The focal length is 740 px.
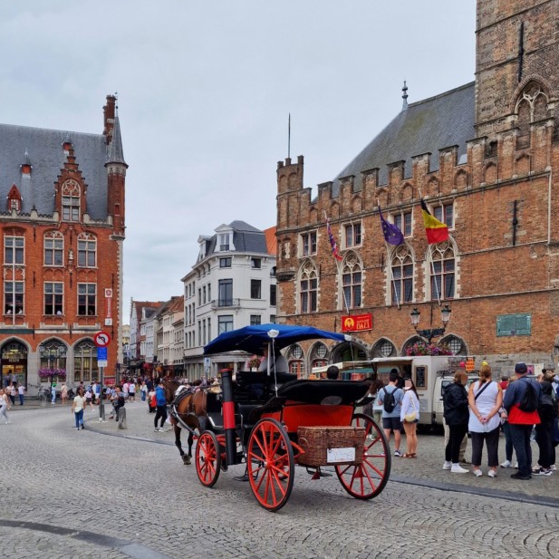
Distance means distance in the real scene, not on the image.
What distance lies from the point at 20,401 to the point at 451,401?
38088 millimetres

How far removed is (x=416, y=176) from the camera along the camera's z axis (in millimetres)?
34152

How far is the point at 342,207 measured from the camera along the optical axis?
37.8 m

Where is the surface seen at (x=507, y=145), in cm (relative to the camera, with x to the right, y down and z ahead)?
(945, -555, 3067)

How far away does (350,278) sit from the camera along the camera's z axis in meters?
37.1

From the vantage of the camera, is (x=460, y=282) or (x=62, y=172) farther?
(x=62, y=172)

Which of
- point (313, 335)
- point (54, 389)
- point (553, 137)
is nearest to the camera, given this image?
point (313, 335)

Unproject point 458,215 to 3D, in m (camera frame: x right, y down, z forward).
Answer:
(7.79, -2.79, 32.18)

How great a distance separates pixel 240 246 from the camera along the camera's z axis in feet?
208

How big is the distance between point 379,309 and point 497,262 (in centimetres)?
681

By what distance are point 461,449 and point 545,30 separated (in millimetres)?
23656

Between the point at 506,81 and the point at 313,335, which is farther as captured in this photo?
the point at 506,81

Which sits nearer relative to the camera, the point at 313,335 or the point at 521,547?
the point at 521,547

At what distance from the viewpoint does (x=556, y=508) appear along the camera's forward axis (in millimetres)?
8897

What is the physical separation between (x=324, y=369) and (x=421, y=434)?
9224 mm

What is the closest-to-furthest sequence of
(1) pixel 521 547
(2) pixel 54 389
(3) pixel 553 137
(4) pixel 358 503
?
(1) pixel 521 547
(4) pixel 358 503
(3) pixel 553 137
(2) pixel 54 389

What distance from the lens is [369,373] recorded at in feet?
87.2

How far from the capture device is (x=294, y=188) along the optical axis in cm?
4058

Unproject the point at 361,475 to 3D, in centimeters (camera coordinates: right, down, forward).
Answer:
(102, 245, 930)

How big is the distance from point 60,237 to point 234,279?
15.4m

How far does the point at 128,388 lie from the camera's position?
49.9m

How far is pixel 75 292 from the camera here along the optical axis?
53378mm

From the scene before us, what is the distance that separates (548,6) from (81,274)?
35992 millimetres
